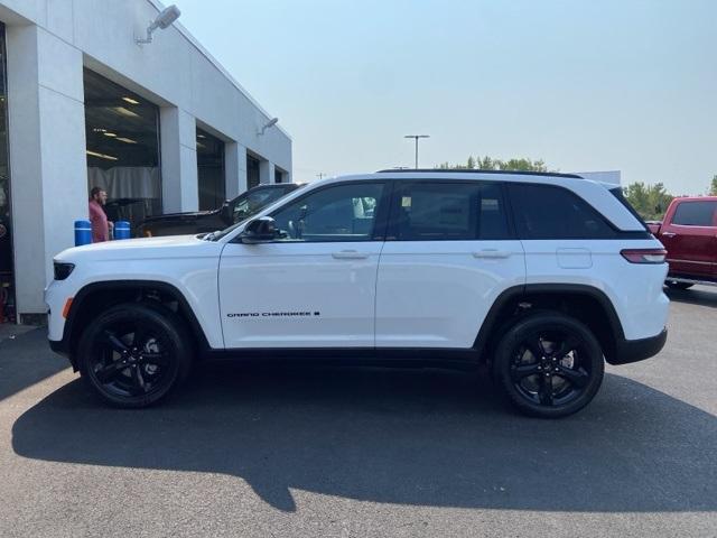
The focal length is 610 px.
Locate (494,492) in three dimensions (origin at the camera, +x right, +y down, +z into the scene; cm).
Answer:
(80, 131, 361)

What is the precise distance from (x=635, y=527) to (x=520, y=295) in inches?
74.5

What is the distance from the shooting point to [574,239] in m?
4.75

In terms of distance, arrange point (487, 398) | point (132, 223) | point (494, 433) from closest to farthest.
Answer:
point (494, 433) < point (487, 398) < point (132, 223)

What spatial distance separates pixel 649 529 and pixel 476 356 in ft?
5.96

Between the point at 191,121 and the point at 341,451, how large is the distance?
12.2 m

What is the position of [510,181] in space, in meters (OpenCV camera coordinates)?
(1.22, -0.71, 4.93)

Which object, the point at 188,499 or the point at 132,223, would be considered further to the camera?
the point at 132,223

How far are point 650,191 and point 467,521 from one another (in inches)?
3071

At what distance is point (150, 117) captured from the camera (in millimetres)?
13633

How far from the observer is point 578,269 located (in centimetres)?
466

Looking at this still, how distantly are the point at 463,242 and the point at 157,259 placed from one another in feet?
7.77

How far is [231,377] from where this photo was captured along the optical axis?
5832 millimetres

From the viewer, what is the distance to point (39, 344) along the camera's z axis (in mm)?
7082

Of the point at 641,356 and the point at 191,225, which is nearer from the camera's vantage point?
the point at 641,356

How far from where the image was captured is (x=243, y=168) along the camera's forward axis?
2136 centimetres

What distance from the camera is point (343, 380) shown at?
578cm

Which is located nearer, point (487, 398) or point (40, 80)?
point (487, 398)

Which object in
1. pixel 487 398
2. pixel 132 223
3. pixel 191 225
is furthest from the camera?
pixel 132 223

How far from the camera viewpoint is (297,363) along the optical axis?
490 cm

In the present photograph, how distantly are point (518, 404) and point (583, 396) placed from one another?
0.51 m

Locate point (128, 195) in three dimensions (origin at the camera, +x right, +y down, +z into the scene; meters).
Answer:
(-5.93, -1.89, 15.80)

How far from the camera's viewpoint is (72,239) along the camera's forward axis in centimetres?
901
